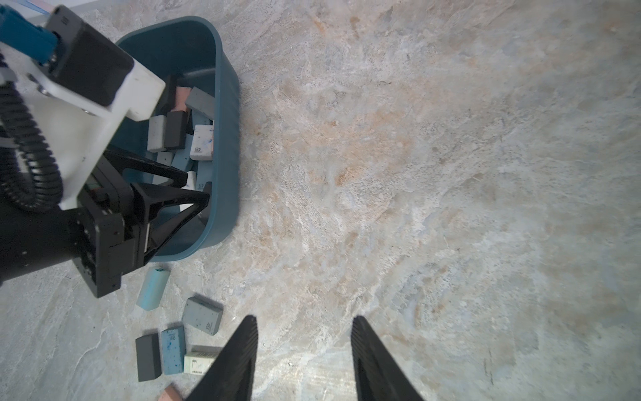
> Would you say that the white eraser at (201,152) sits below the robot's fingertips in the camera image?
No.
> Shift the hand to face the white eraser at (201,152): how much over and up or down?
The move is 5 inches to the left and 1 inch up.
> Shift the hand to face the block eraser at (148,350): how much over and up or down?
The move is 7 inches to the left and 7 inches down.
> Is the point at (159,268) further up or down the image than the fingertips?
The point at (159,268) is further up in the image.
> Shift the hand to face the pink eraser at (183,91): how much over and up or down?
The move is 6 inches to the left and 3 inches up.
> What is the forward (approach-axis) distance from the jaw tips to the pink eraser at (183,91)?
It's 10 inches.
